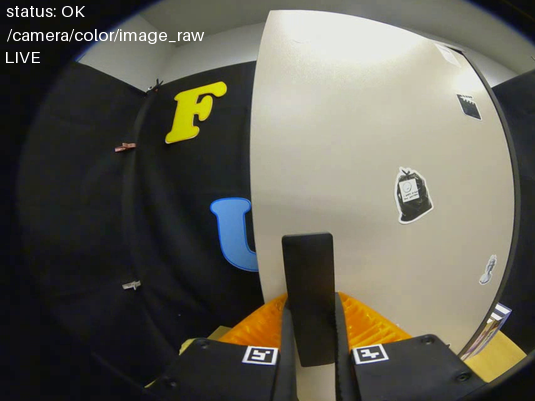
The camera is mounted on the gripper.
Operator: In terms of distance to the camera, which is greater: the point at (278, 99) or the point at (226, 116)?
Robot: The point at (226, 116).
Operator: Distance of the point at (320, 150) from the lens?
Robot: 0.156 m.
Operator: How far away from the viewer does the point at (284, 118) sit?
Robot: 0.160 m.
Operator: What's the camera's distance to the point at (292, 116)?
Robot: 0.159 m.
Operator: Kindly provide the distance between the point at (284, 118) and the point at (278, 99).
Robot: 0.023 m.
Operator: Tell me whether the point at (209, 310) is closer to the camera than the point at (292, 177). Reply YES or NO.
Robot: NO.
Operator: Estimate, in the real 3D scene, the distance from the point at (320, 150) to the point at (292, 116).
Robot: 0.042 m.
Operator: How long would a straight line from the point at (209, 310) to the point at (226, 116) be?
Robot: 0.872 m.
